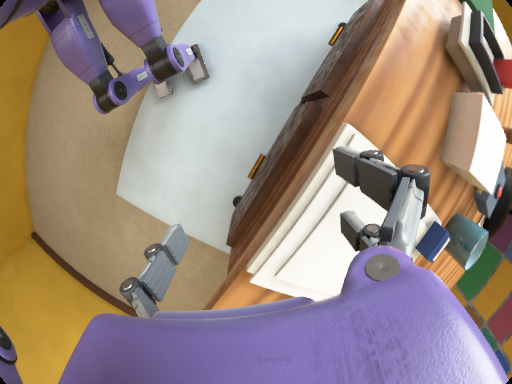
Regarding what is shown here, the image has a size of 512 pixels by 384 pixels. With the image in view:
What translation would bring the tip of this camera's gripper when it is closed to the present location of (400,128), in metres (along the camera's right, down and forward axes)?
(0.182, -0.099, 0.038)

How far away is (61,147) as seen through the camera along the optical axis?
88.7cm

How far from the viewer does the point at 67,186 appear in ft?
3.297

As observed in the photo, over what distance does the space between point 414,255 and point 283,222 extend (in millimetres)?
257

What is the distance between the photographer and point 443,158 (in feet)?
0.614

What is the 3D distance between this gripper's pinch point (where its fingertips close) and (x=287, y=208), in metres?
0.084

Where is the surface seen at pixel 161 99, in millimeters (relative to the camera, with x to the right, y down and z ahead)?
(-496, -485, 831)

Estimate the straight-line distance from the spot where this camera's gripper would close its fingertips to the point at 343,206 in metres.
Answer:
0.101

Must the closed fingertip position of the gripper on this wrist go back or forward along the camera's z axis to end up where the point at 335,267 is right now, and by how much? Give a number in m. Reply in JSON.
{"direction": "forward", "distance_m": 0.076}

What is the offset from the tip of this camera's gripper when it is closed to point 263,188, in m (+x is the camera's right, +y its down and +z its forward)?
(0.021, -0.029, 0.440)

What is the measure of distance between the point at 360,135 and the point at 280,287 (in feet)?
0.720

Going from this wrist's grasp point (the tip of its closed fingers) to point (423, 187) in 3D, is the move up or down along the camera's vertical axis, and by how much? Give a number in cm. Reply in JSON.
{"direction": "up", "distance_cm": 2.0}

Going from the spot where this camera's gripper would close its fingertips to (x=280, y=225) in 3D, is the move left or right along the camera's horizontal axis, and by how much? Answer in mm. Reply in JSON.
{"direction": "right", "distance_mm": 26}

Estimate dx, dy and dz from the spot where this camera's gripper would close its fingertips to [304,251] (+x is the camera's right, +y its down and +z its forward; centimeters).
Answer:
(5.4, 5.1, 6.4)

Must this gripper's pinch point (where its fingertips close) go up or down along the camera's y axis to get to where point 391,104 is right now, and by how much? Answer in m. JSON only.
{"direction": "up", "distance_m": 0.125}

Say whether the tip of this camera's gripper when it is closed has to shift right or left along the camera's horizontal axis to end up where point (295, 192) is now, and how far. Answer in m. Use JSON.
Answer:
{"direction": "right", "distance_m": 0.044}

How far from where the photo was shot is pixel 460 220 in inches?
8.41

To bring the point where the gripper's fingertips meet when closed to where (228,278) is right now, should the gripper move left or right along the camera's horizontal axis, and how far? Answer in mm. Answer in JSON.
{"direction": "left", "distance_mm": 49}

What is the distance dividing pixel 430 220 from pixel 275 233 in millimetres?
256

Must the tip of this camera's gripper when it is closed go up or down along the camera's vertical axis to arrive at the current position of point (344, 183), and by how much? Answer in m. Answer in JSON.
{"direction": "up", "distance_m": 0.027}
